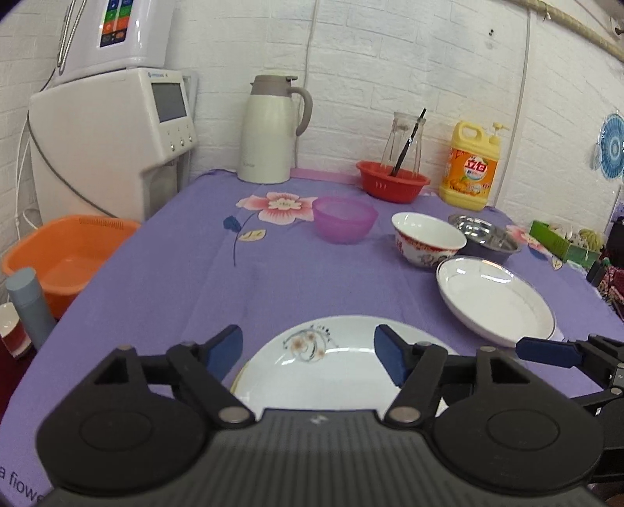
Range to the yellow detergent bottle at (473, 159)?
65.7 centimeters
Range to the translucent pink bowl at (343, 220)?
39.1 centimeters
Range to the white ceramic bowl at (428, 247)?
35.1 centimeters
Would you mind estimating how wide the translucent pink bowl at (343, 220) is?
8.7 centimeters
